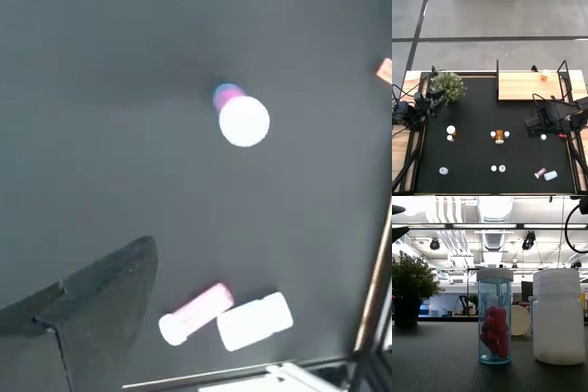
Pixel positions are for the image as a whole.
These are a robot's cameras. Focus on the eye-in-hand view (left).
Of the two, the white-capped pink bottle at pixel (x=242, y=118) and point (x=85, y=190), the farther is point (x=85, y=190).
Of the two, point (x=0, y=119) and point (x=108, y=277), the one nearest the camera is point (x=108, y=277).
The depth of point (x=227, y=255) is 0.303 meters.
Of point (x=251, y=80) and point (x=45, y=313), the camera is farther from point (x=251, y=80).
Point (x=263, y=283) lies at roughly 0.321 meters from the camera.
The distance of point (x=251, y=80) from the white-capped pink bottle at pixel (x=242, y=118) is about 0.063 meters.
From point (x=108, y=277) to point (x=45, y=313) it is 0.017 meters.
